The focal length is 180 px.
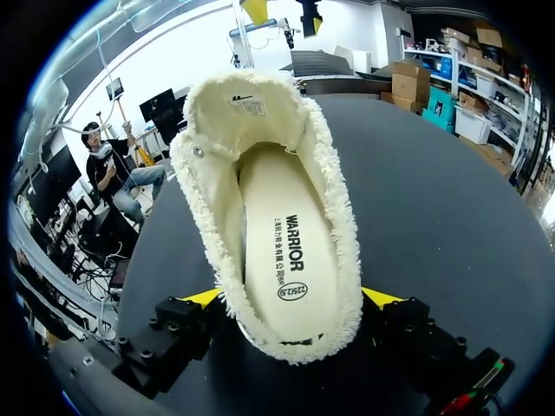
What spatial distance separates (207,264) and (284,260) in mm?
83

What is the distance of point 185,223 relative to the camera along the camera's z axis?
18.7 cm

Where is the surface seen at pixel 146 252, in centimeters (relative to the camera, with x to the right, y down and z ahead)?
(-16.8, 3.7, 16.4)

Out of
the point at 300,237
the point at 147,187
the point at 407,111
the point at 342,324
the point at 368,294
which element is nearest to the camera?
the point at 342,324

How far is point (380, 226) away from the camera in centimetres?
14.8

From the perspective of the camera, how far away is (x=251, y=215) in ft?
0.404

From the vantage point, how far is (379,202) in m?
0.168

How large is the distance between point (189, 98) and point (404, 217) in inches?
7.66

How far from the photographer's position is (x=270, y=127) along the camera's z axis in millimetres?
123

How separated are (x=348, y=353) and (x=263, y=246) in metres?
0.087

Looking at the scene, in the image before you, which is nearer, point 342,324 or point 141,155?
point 342,324

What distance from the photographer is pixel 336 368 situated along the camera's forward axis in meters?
0.081

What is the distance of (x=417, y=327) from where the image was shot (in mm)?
50

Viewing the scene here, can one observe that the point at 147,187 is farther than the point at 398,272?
Yes

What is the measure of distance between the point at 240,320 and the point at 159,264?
14.2 centimetres

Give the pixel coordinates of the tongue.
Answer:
[247,108]

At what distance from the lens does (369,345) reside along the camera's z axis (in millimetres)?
87

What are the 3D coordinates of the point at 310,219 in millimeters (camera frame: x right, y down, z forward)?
(13, -1, 113)
